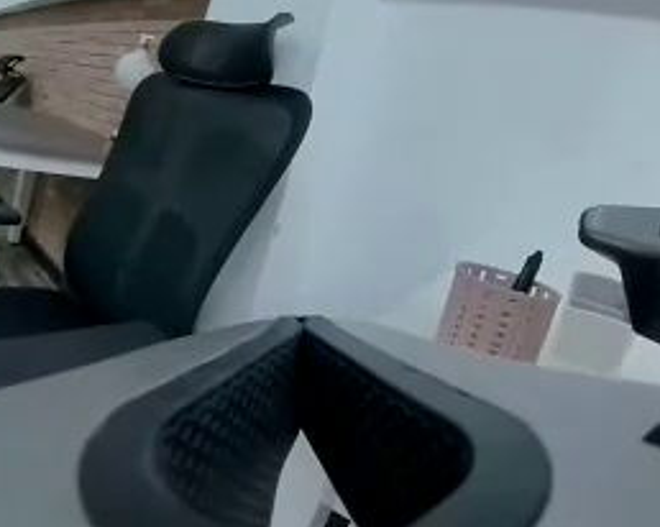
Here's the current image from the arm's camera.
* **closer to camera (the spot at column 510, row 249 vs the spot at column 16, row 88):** the spot at column 510, row 249
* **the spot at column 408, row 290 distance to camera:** 88.1 cm
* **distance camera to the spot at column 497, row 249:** 77.7 cm
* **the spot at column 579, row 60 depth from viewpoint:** 62.8 cm
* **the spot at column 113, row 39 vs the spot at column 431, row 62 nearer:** the spot at column 431, row 62
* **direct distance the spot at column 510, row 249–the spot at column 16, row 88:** 259.4 cm
